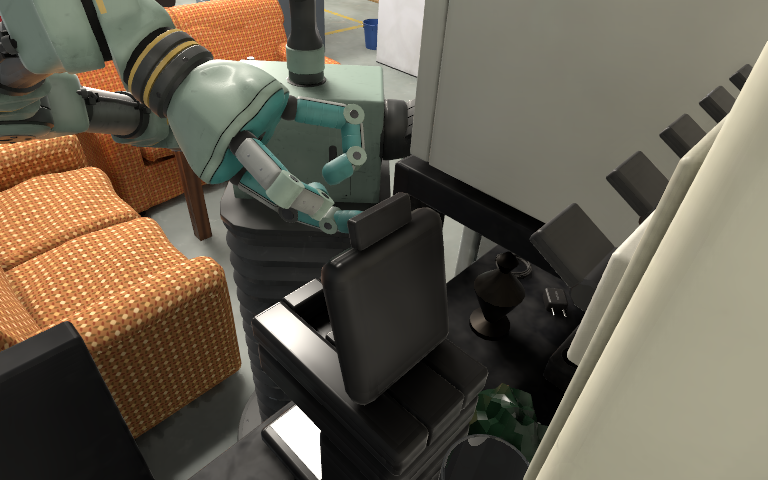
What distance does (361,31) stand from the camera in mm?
5858

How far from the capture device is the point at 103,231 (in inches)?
76.28

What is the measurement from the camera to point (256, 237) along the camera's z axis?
0.859 meters

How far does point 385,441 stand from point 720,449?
343mm

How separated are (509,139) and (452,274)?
2.087m

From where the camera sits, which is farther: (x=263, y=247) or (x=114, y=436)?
(x=263, y=247)

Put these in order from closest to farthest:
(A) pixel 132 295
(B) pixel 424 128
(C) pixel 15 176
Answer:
(B) pixel 424 128
(A) pixel 132 295
(C) pixel 15 176

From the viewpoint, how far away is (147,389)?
160.4 cm

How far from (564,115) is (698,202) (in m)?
0.403

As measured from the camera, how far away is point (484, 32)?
465mm

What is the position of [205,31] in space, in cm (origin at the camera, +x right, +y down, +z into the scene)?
(-116.3, -135.8, 316.3)

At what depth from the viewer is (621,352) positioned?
95mm

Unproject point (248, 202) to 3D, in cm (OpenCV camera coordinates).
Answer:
(-25.2, -7.0, 90.4)

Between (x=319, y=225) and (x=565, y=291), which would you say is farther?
(x=565, y=291)

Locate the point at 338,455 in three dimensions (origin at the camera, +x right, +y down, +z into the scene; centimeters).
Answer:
(-4.5, 21.5, 48.4)

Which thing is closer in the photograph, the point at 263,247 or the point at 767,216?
the point at 767,216

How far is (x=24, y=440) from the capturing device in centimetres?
38.8

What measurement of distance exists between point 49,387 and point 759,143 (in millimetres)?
464

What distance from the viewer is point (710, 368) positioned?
0.082 m

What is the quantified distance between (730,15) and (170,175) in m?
2.866

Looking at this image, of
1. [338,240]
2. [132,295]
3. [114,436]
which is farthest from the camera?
[132,295]

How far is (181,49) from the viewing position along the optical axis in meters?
0.329

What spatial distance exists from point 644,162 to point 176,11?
11.501ft
